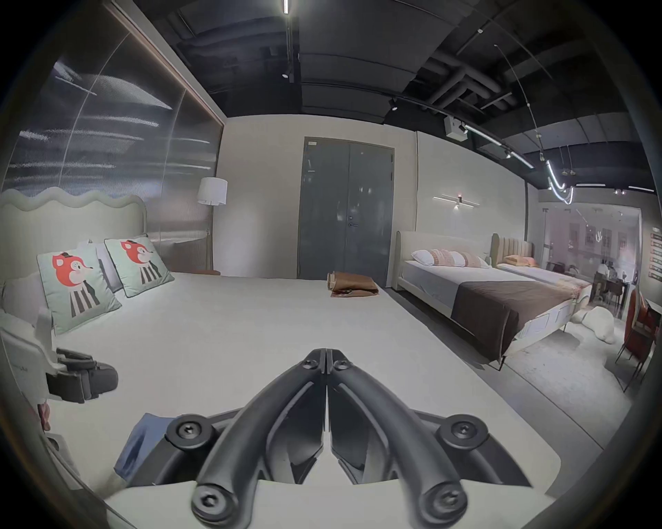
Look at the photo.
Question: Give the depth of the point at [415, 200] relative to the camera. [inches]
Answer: 118.3 in

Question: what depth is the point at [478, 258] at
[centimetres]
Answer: 276.9 cm

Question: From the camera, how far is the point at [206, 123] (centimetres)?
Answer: 193.4 cm

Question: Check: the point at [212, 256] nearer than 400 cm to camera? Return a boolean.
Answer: true

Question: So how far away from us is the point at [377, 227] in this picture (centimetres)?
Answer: 303.5 cm

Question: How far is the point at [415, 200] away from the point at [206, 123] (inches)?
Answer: 138.2 in

